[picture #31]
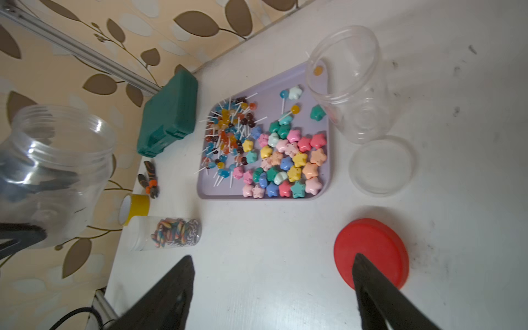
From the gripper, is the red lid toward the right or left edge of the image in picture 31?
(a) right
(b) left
a
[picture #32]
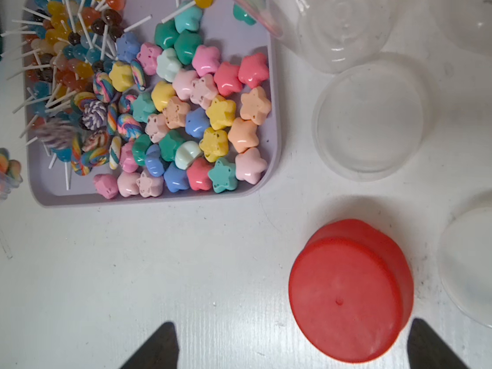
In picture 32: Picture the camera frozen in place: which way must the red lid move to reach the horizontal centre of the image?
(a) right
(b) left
b
